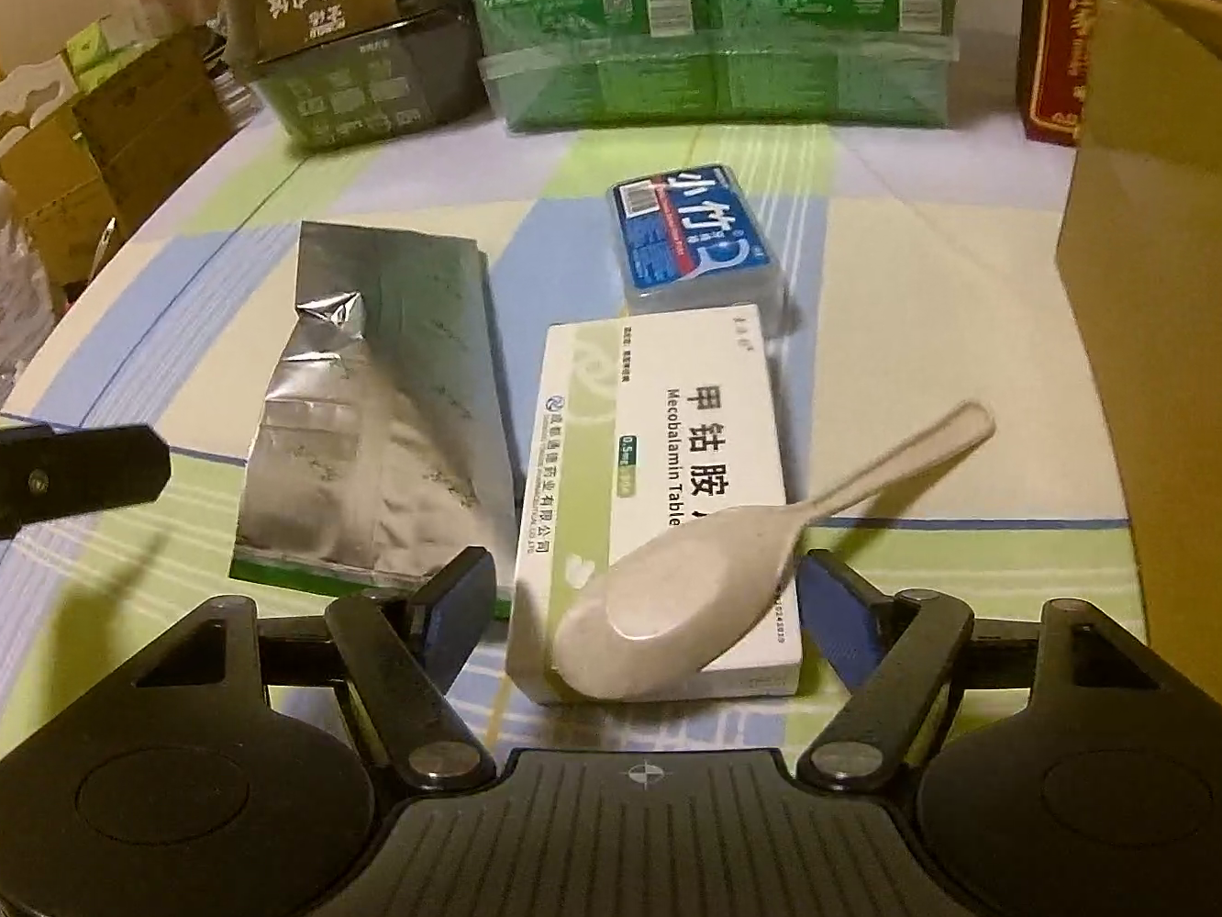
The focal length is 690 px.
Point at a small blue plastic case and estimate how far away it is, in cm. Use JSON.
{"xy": [698, 240], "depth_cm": 24.3}
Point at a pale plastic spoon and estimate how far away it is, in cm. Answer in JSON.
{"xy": [694, 598], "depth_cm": 15.2}
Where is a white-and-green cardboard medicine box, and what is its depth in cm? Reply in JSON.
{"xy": [657, 497], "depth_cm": 18.0}
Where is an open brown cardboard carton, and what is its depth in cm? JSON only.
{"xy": [1198, 314], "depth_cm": 13.0}
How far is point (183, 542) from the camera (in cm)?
22.3
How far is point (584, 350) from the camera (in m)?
0.221
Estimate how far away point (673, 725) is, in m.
0.162
